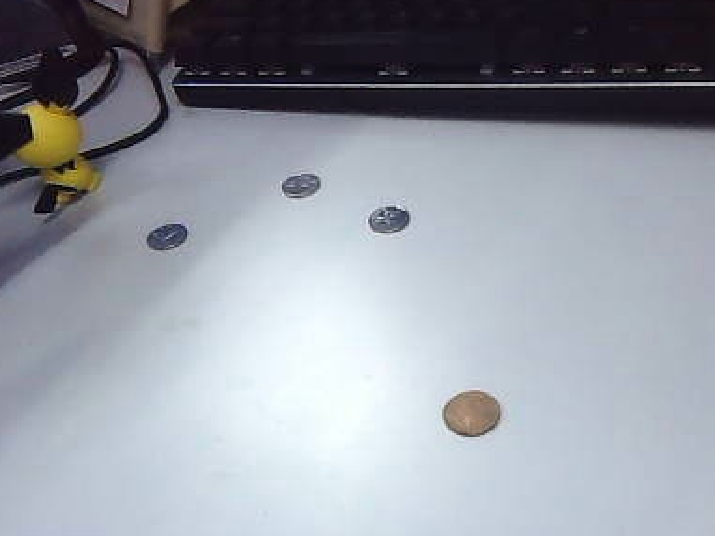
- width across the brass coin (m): 0.021
